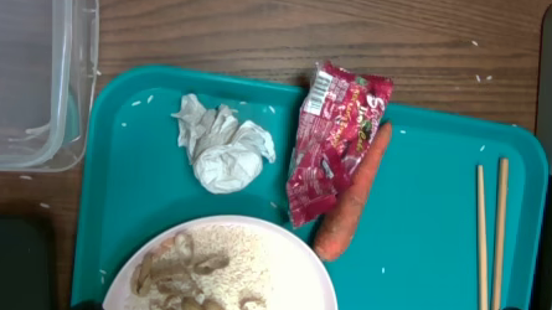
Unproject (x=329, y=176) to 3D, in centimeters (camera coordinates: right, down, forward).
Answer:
(4.3, 1.8, 32.1)

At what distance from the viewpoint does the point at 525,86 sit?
1.290 feet

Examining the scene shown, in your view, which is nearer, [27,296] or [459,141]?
[27,296]

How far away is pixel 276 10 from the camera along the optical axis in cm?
34.1

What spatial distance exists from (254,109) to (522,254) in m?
0.30

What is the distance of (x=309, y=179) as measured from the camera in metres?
0.32

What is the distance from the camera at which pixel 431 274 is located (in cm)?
36.9

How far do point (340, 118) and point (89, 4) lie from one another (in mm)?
203

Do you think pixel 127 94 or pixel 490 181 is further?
pixel 490 181

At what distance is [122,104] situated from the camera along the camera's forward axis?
312 mm

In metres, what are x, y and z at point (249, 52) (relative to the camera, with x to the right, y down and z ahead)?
(-0.021, -0.083, 0.337)

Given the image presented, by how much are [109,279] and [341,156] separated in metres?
0.20

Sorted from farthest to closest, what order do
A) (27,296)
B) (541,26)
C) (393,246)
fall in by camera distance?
(541,26), (393,246), (27,296)

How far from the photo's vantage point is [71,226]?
0.31 m

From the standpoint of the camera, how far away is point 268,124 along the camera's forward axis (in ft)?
1.10

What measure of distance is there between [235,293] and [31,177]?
6.87 inches

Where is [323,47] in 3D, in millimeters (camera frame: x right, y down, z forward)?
(41, -91, 350)

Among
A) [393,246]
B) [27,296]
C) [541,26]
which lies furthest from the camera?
[541,26]

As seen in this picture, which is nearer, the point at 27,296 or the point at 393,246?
the point at 27,296

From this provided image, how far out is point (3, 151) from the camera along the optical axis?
296 millimetres

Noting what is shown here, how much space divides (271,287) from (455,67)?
0.26 metres

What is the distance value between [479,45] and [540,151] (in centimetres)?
12.0

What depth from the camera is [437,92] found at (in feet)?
1.22
